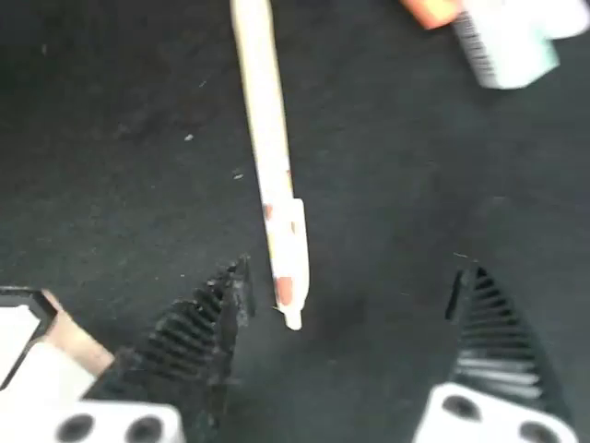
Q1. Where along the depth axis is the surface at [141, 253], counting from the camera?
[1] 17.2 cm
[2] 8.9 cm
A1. 1

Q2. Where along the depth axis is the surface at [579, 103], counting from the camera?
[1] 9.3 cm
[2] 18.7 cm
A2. 2

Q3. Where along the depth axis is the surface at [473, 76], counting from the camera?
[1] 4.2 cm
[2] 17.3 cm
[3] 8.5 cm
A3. 2

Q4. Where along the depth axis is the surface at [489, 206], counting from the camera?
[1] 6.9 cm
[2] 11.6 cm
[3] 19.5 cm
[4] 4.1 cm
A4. 3

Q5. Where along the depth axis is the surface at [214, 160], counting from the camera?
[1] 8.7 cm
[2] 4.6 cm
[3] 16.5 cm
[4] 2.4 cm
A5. 3

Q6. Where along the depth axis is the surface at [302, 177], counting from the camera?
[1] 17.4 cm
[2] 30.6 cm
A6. 1

